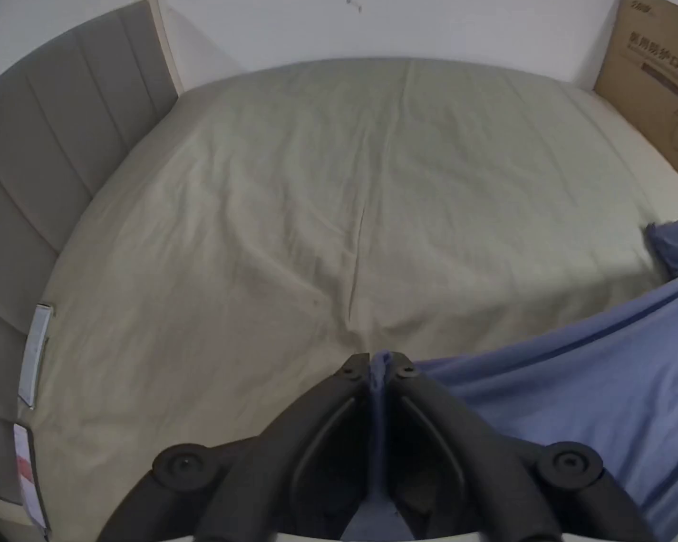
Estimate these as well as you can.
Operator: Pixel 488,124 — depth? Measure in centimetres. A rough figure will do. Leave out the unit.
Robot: 37
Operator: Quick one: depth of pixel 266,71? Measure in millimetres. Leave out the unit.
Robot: 625
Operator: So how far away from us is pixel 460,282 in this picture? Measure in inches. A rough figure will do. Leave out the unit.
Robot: 9
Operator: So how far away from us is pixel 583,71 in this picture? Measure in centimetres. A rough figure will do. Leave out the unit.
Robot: 50
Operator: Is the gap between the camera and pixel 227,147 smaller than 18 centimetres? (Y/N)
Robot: N
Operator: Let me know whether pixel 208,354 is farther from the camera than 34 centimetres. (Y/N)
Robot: N
